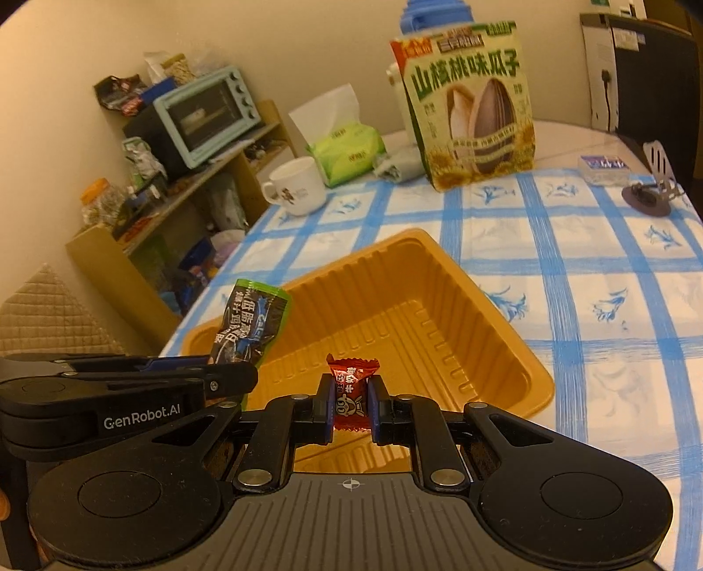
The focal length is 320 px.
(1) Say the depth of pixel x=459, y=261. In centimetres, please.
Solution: 35.8cm
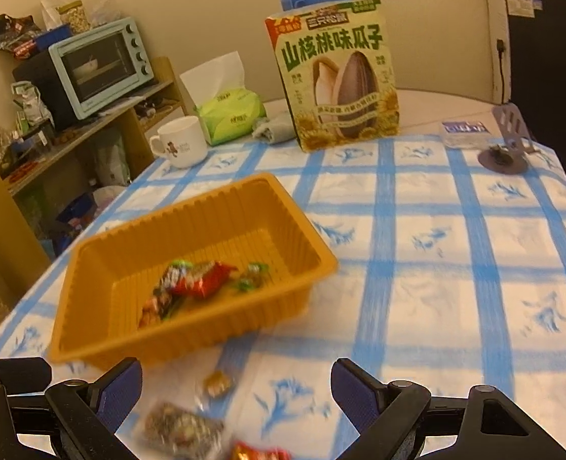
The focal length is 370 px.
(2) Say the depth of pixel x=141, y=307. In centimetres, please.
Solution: 41.0cm
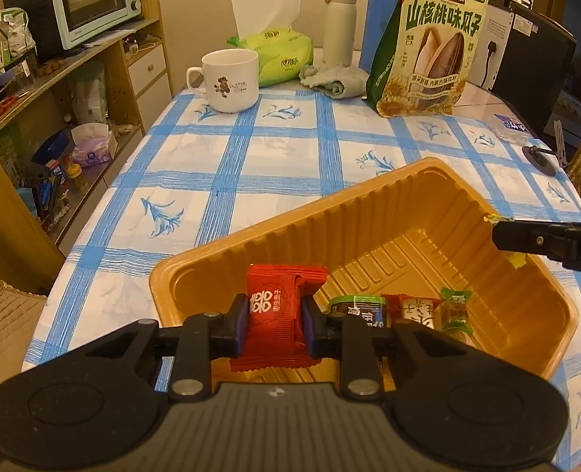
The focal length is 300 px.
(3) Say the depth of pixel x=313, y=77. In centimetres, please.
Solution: 46.4cm
